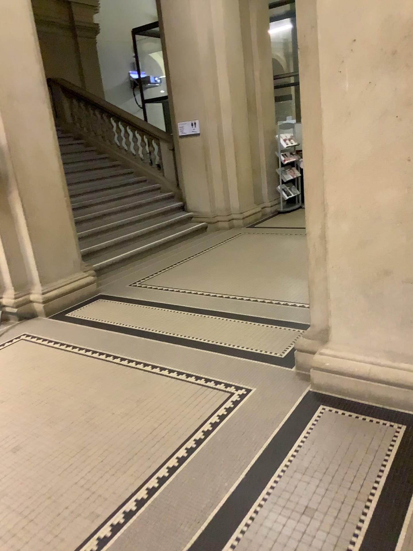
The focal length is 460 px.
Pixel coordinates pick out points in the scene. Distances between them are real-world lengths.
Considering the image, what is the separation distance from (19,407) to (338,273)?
2234 millimetres

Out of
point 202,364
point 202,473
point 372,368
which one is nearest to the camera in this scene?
point 202,473

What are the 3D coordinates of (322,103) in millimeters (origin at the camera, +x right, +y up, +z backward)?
(635, 901, -2473)

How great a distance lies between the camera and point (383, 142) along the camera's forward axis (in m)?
2.30

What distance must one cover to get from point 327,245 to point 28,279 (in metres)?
3.25

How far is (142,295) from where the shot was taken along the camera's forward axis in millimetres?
4996

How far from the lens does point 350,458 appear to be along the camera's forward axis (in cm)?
223

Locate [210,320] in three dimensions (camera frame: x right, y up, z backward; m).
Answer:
(0.05, -0.46, -4.13)

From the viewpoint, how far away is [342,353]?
2.79 metres

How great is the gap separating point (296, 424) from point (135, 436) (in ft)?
2.99

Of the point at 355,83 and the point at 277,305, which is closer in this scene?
the point at 355,83

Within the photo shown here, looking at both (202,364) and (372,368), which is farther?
(202,364)

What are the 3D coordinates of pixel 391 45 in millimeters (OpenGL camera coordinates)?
(878, 1059, -2154)

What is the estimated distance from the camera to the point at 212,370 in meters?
3.24

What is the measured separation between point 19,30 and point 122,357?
3.18m

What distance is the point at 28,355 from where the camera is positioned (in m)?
3.82

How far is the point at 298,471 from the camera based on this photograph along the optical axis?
2.19 metres

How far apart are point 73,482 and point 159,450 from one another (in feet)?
1.50

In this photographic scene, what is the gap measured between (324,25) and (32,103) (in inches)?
124

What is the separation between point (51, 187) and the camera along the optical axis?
470cm

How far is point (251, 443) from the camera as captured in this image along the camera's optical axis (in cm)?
242

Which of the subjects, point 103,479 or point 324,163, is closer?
point 103,479

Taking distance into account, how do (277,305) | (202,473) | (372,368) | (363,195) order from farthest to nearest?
1. (277,305)
2. (372,368)
3. (363,195)
4. (202,473)
